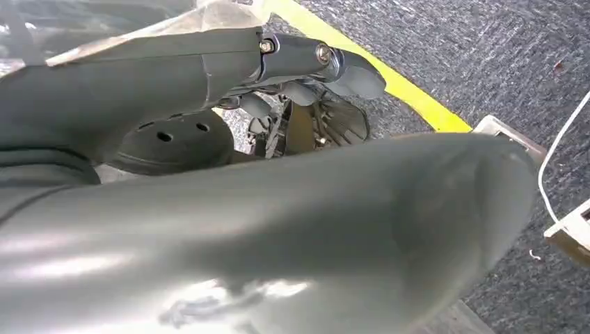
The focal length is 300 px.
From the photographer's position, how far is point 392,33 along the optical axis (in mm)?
599

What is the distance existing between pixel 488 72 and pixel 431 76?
9.6cm

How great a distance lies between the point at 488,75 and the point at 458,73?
0.050 meters

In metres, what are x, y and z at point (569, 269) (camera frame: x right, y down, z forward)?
(0.525, 0.197, 0.574)

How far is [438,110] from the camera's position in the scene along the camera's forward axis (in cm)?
60.0

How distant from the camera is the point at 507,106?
54.4cm

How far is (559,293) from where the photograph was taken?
1.950 feet

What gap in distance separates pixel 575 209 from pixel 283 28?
2.274ft

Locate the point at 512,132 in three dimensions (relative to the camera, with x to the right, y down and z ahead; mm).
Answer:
(397, -68, 551)

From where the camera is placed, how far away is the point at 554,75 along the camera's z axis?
0.503 metres

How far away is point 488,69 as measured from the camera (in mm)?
542

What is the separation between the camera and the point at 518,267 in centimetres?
61.3

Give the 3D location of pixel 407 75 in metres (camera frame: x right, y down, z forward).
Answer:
(0.220, -0.191, 0.609)

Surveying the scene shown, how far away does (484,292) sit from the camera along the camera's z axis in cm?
66.0

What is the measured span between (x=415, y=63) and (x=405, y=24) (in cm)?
7.9

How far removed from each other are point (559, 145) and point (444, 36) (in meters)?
0.283

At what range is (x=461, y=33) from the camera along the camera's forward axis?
1.792ft

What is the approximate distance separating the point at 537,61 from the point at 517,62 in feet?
0.091
